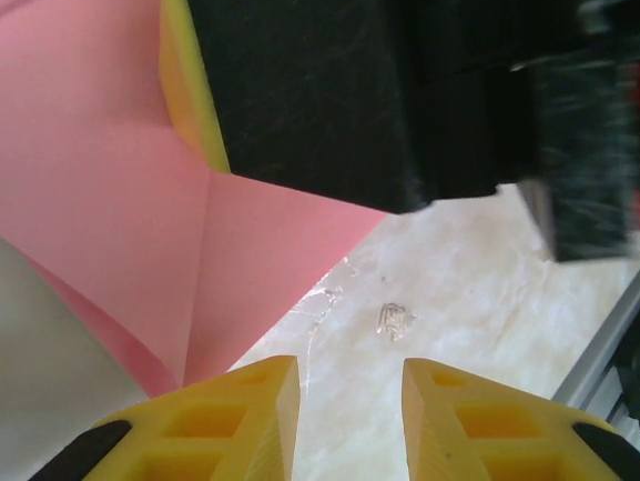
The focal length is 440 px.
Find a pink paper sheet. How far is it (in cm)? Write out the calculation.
Location: (179, 259)
Opposite edges: (21, 6), (270, 326)
Span in the image = sqrt((270 - 21)^2 + (326 - 6)^2) = 405 px
Physical span: about 9.6 cm
Depth = focal length * physical span / span in the image = 440 * 9.6 / 405 = 10.4 cm
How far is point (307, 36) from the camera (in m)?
0.062
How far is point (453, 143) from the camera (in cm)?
6.4
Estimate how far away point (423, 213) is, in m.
0.161
